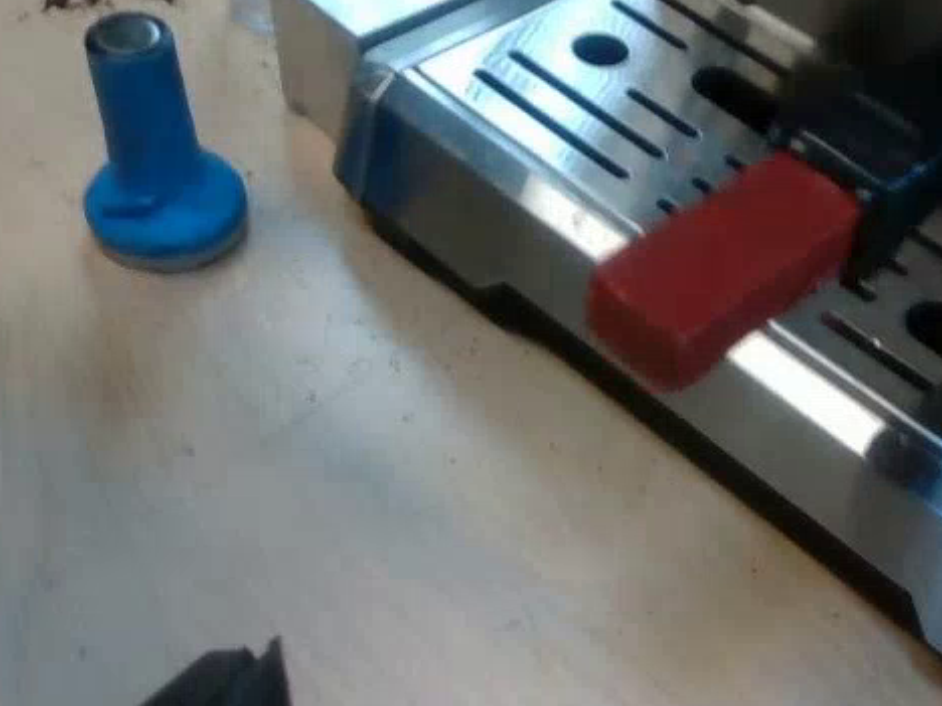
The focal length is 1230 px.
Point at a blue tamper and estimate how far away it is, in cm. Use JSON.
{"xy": [168, 202], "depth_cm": 39.3}
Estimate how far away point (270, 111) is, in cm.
45.8
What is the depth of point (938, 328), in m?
0.343
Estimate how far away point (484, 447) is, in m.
0.367
